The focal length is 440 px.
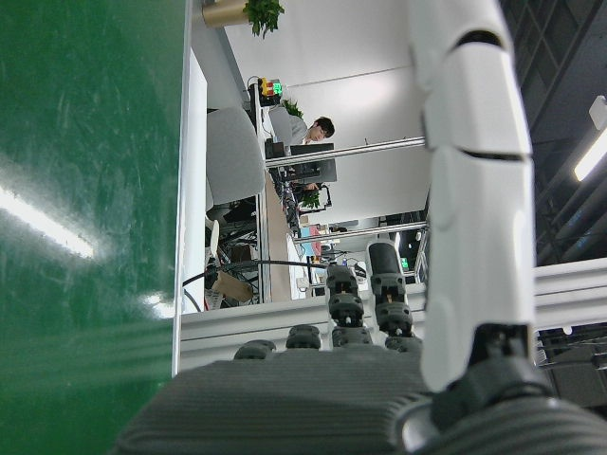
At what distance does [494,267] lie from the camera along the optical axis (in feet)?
0.215

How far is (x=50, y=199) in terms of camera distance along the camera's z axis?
0.222 m

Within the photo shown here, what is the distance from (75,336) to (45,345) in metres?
0.023

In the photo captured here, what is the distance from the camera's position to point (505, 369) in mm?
64

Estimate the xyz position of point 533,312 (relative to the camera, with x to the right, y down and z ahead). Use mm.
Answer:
(34, 12, 66)

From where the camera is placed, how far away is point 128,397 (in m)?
0.271

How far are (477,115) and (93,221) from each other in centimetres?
24.2

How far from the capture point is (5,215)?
18.9cm

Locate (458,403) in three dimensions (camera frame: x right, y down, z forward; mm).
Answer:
(24, 27, 67)

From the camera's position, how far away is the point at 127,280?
0.290 meters

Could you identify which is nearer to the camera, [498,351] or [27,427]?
[498,351]

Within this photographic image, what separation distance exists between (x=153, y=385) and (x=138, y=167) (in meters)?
0.160

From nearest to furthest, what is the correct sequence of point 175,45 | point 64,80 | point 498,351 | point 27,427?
point 498,351 → point 27,427 → point 64,80 → point 175,45

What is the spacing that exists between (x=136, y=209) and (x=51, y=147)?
0.094 metres

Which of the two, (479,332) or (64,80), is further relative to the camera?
(64,80)

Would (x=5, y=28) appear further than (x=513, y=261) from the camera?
Yes

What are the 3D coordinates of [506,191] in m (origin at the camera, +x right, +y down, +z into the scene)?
(0.031, -0.006, 0.067)

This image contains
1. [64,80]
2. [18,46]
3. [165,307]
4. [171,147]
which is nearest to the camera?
[18,46]

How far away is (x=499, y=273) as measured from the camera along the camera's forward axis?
6.5cm

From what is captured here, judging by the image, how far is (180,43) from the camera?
502 millimetres

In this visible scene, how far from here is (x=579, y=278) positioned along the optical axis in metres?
0.446

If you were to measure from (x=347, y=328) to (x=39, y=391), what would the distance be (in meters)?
0.142

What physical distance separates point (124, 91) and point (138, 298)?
0.153 meters
